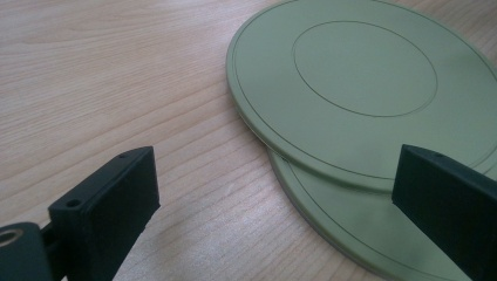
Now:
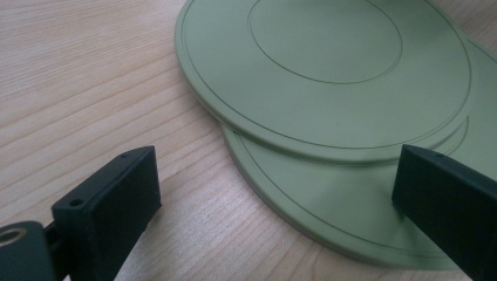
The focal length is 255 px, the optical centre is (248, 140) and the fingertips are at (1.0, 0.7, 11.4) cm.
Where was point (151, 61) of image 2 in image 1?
[202, 88]
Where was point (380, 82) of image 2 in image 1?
[416, 117]
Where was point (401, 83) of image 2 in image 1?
[437, 119]
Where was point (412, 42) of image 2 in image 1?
[447, 80]
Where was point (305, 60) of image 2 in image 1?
[345, 92]
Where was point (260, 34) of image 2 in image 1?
[303, 67]
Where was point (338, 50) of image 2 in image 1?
[375, 85]
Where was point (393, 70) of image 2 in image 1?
[428, 106]
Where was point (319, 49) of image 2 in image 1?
[358, 83]
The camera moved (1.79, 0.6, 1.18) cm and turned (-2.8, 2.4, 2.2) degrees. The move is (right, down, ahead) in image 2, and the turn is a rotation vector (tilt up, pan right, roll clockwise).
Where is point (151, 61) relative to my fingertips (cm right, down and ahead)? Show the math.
In image 1: (202, 88)
Lens distortion: small
Corrected for the turn = (202, 88) rotated by (2.8, -2.4, -2.2) degrees = (188, 76)
Parallax in x = 188 - 151 = 37 px
Pixels from centre = 188 - 248 = -60 px
Depth = (focal length * move right - pixels from centre * move ahead) / parallax = (255 * 1.79 - (-60) * 1.18) / 37 = (456.45 - (-70.8)) / 37 = 527.25 / 37 = 14.2 cm
Right of the camera = (x - centre x) * depth / focal length = (151 - 248) * 14.2 / 255 = -5.4 cm
Down from the camera = (y - centre y) * depth / focal length = (61 - 140) * 14.2 / 255 = -4.4 cm
From the fingertips = (right, down, depth) - fingertips = (-5.4, -4.4, 14.2) - (1.0, 0.7, 11.4) = (-6.4, -5.1, 2.8) cm
If I closed now, would that point be between the fingertips? no
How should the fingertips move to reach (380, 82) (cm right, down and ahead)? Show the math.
In image 1: (416, 117)
Lens distortion: small
Corrected for the turn = (416, 117) rotated by (2.8, -2.4, -2.2) degrees = (401, 99)
Parallax in x = 401 - 380 = 21 px
Pixels from centre = 401 - 248 = 153 px
Depth = (focal length * move right - pixels from centre * move ahead) / parallax = (255 * 1.79 - 153 * 1.18) / 21 = (456.45 - 180.54) / 21 = 275.91 / 21 = 13.1 cm
Right of the camera = (x - centre x) * depth / focal length = (380 - 248) * 13.1 / 255 = 6.8 cm
Down from the camera = (y - centre y) * depth / focal length = (82 - 140) * 13.1 / 255 = -3.0 cm
From the fingertips = (right, down, depth) - fingertips = (6.8, -3.0, 13.1) - (1.0, 0.7, 11.4) = (5.8, -3.7, 1.7) cm
If I closed now, would that point be between the fingertips? no
